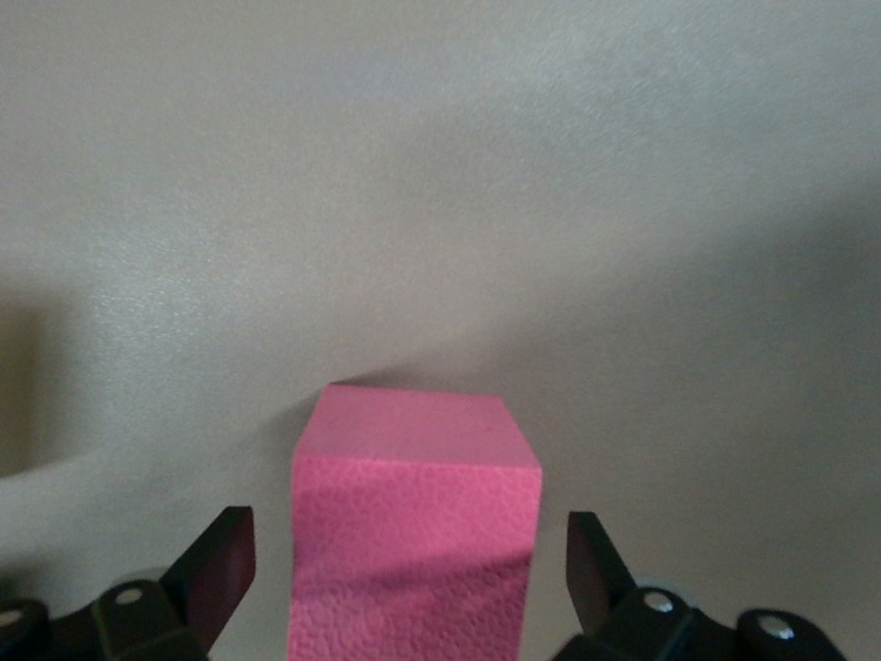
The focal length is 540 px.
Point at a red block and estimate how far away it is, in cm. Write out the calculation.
Location: (415, 537)
Edge pixels: (292, 522), (536, 528)
Apparent size = sqrt((536 - 292)^2 + (528 - 522)^2) = 244 px
Real size: about 5.9 cm
Distance = focal length * real size / apparent size = 540 * 5.9 / 244 = 13.1 cm
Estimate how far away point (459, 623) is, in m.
0.133
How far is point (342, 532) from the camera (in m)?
0.127
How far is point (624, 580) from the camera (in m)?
0.116
